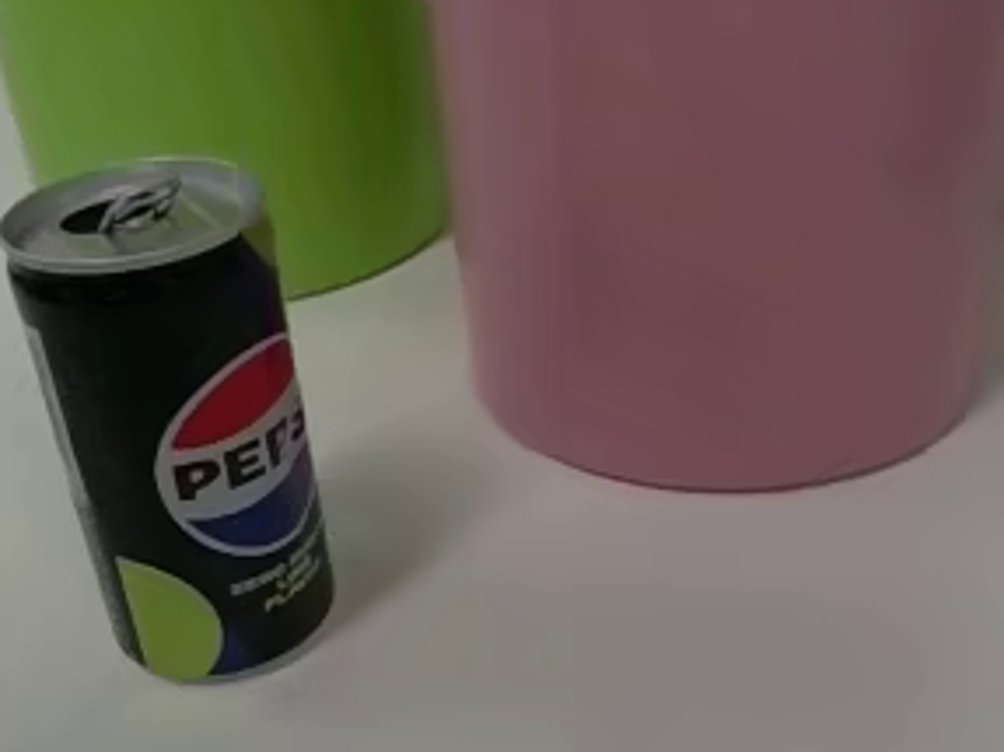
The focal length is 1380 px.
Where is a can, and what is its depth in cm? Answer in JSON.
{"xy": [159, 337], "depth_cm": 25.7}
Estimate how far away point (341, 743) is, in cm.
28.5
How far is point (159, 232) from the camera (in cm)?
26.3
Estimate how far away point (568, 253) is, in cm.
33.1
